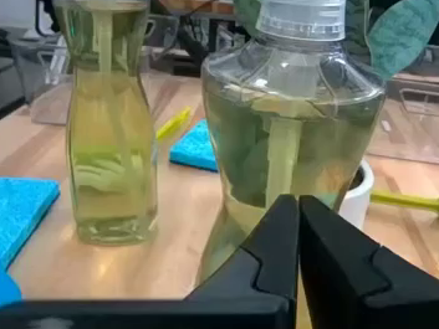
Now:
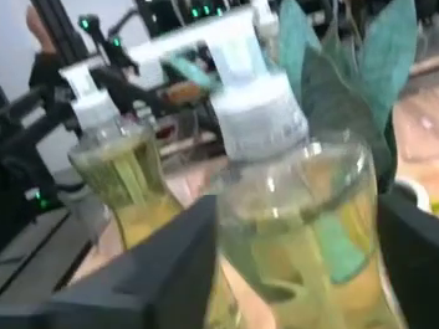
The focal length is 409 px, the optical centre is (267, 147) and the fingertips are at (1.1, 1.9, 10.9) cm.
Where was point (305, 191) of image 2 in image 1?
[312, 91]
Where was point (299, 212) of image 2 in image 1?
[297, 106]
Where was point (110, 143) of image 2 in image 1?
out of view
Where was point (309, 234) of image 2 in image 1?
[294, 132]
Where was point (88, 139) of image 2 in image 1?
out of view
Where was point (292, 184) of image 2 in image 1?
[304, 79]
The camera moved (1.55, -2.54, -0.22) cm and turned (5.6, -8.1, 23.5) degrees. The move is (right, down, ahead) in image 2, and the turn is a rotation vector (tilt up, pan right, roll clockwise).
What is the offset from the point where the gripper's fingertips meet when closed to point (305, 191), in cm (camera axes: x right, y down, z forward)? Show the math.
Same point in image 1: (312, 91)
Lens distortion: small
Corrected for the turn = (312, 91) rotated by (-5.6, 8.1, -23.5) degrees = (351, 104)
Shift in y = 104 - 191 = -87 px
Pixels from centre = 104 - 147 = -43 px
Depth = (focal length * move down - pixels from centre * move ahead) / shift = (409 * (-2.54) - (-43) * (-0.22)) / (-87) = (-1038.86 - 9.46) / (-87) = -1048.32 / (-87) = 12.0 cm
Right of the camera = (x - centre x) * depth / focal length = (305 - 267) * 12.0 / 409 = 1.1 cm
Down from the camera = (y - centre y) * depth / focal length = (191 - 147) * 12.0 / 409 = 1.3 cm
Offset = (right, down, depth) - fingertips = (1.1, 1.3, 12.0) - (1.1, 1.9, 10.9) = (0.0, -0.6, 1.1) cm
Would the fingertips close on that exact spot? maybe
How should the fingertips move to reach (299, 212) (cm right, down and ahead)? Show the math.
Same point in image 1: (297, 106)
Lens distortion: small
Corrected for the turn = (297, 106) rotated by (-5.6, 8.1, -23.5) degrees = (343, 124)
Shift in y = 124 - 212 = -88 px
Pixels from centre = 124 - 147 = -23 px
Depth = (focal length * move down - pixels from centre * move ahead) / shift = (409 * (-2.54) - (-23) * (-0.22)) / (-88) = (-1038.86 - 5.06) / (-88) = -1043.92 / (-88) = 11.9 cm
Right of the camera = (x - centre x) * depth / focal length = (299 - 267) * 11.9 / 409 = 0.9 cm
Down from the camera = (y - centre y) * depth / focal length = (212 - 147) * 11.9 / 409 = 1.9 cm
Offset = (right, down, depth) - fingertips = (0.9, 1.9, 11.9) - (1.1, 1.9, 10.9) = (-0.2, 0.0, 1.0) cm
Would the fingertips close on that exact spot? maybe
